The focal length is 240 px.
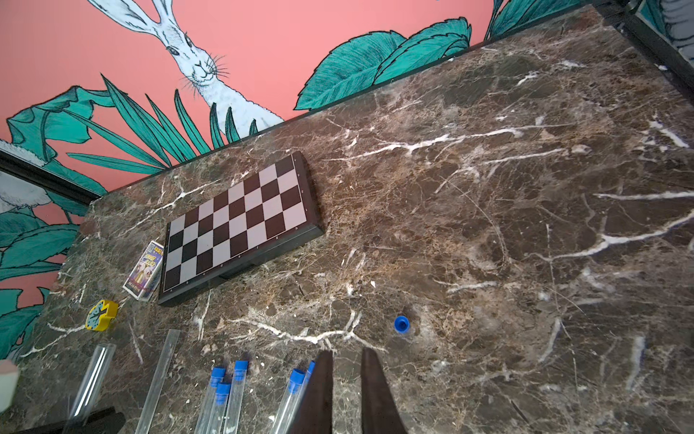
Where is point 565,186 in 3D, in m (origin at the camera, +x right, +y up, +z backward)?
(0.245, 0.038, -0.267)

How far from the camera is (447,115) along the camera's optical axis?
36.0 centimetres

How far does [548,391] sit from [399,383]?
12.6 centimetres

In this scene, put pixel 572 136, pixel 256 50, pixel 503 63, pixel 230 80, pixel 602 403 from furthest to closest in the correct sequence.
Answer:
pixel 230 80, pixel 256 50, pixel 503 63, pixel 572 136, pixel 602 403

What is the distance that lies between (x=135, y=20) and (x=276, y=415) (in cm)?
54.8

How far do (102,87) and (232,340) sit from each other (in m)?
0.489

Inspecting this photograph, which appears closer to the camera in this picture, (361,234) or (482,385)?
(482,385)

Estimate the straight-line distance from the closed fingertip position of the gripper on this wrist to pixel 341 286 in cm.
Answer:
21.6

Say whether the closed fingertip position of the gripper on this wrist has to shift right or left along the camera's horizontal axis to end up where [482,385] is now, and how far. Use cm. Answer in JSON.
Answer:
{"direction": "right", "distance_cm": 12.8}

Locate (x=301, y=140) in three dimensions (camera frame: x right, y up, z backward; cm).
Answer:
(-7.8, 14.1, -44.8)

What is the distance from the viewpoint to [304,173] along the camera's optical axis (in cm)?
37.3

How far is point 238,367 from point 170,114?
1.557ft

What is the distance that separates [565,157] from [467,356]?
239 mm

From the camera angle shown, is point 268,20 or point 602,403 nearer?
point 602,403

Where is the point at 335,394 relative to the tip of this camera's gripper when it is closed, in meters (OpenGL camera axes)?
(-0.009, -0.122, -0.167)

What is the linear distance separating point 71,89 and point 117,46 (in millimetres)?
144

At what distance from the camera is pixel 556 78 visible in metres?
0.324

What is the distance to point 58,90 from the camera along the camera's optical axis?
1.448ft

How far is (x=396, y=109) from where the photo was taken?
39.9 cm

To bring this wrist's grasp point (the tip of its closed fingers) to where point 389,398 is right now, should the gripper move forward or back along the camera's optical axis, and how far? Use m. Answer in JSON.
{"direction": "back", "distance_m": 0.026}

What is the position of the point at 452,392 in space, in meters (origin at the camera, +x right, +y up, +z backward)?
(0.103, -0.149, -0.230)

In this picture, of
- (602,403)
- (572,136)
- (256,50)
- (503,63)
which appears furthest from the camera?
(256,50)

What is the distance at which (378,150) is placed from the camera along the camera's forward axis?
37.9 centimetres

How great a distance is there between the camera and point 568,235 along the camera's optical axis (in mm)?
248

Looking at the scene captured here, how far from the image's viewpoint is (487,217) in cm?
28.2

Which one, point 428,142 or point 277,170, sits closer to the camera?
point 428,142

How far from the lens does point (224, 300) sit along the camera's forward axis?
36.4 cm
